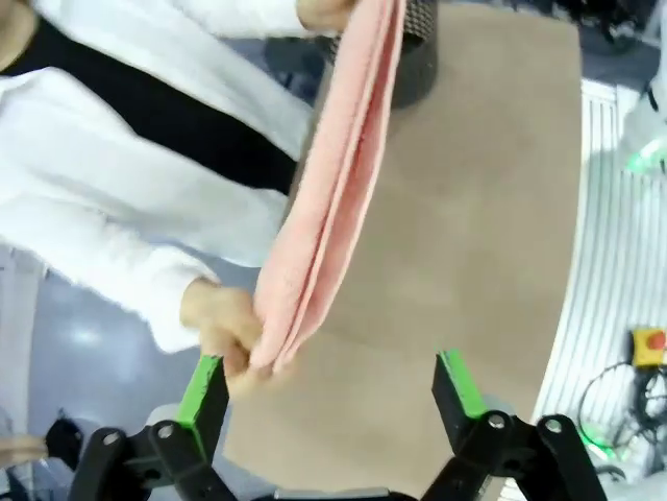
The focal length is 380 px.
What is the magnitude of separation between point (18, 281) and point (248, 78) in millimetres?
3630

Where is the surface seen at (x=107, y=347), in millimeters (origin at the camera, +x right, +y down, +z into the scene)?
(-1477, 592, 2135)

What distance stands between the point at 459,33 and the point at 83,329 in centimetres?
276.0

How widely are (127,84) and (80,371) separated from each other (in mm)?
2572

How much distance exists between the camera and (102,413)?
2082 millimetres

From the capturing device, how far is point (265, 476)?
2.394 feet

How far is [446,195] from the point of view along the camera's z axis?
0.705 m

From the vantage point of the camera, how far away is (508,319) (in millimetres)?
630

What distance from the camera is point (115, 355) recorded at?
210.2 cm

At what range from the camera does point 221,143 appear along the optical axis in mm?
604

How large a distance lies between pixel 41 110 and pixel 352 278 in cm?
61.2

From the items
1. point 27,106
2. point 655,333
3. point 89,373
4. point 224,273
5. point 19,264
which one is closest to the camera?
point 27,106

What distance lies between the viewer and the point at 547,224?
0.630 m

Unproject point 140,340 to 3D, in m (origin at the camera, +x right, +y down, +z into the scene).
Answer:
(-1.158, 0.504, 2.038)

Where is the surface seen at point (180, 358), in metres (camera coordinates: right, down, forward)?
(-0.835, 0.559, 1.918)

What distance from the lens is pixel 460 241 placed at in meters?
0.683

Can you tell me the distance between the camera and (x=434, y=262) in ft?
2.276

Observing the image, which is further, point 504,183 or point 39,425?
point 39,425

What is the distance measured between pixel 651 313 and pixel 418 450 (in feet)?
2.013

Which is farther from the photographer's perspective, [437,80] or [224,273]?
[224,273]

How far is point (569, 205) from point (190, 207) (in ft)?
2.260

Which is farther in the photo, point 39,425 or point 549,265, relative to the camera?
point 39,425

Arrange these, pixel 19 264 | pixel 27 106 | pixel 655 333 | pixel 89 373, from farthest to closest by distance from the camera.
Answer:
pixel 19 264 > pixel 89 373 > pixel 655 333 > pixel 27 106
